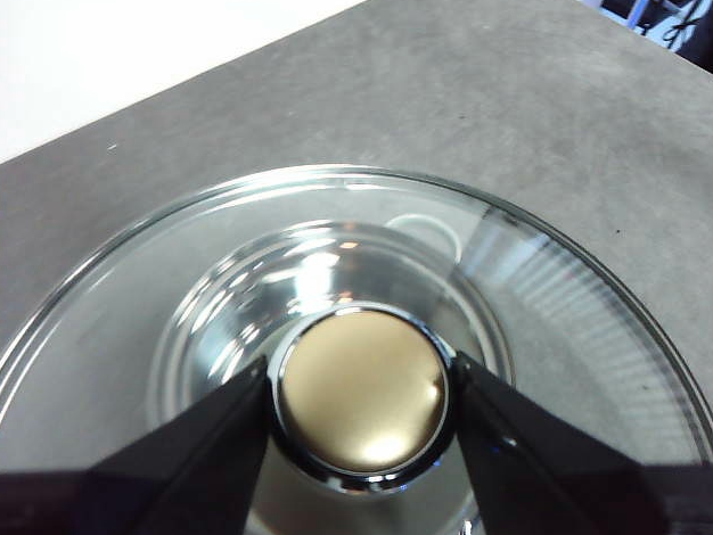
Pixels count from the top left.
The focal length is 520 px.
Depth reading at the grey table seen at (444, 96)? (in mm) Answer in JSON.
Answer: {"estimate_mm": 729}
Who's farther from the camera here, the spot at pixel (537, 190) or the lid seen at (559, 301)? Answer in JSON.
Answer: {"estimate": "spot at pixel (537, 190)"}
